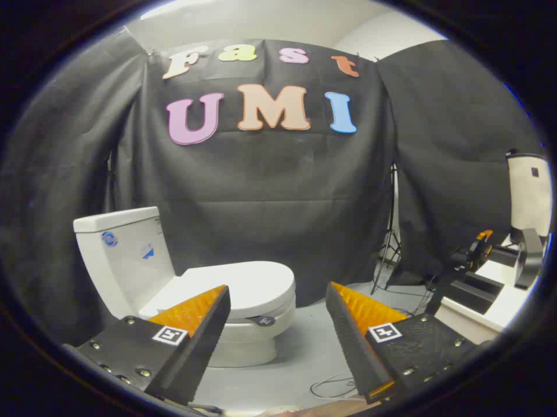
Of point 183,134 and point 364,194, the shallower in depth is point 183,134.
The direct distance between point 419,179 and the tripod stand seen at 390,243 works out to 51.6 centimetres.
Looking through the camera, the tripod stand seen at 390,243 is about 108.4 centimetres away.
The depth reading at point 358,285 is 107.5 centimetres.
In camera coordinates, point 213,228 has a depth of 85.5 centimetres.
